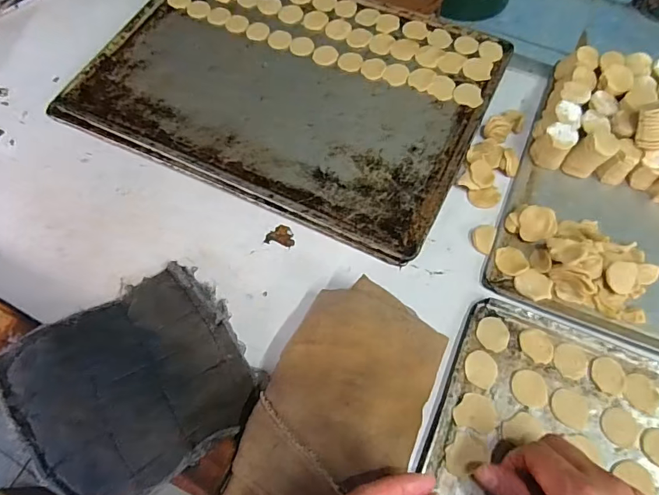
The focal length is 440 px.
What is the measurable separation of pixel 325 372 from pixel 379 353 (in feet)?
0.152

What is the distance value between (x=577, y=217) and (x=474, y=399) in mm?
229

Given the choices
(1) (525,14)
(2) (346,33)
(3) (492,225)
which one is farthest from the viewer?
(1) (525,14)

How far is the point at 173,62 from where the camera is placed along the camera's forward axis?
566 millimetres

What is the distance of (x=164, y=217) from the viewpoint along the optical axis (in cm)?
46.2

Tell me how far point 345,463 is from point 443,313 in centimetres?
16.4

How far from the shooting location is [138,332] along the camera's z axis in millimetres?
395

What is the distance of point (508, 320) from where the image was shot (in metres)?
0.406

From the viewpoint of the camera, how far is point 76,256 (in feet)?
1.473

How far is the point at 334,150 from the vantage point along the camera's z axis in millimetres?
500

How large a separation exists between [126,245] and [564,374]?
43.2 cm

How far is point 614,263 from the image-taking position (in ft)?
1.354

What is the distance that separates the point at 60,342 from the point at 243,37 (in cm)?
42.4

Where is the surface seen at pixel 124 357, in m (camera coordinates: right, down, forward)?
(-0.175, 0.094, 0.374)

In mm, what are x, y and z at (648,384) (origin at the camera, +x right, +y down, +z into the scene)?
(273, 118, 378)

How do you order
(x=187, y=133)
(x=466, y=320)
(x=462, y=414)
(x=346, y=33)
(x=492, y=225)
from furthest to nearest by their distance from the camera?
1. (x=346, y=33)
2. (x=187, y=133)
3. (x=492, y=225)
4. (x=466, y=320)
5. (x=462, y=414)

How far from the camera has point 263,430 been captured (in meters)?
0.339

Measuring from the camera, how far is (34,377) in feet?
1.171

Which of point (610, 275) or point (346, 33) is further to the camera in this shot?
point (346, 33)

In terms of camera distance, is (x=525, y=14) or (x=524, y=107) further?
(x=525, y=14)

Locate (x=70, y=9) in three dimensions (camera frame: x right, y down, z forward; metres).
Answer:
(-0.352, -0.321, 0.612)

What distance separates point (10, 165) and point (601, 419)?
2.112 ft

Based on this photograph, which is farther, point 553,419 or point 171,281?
point 171,281
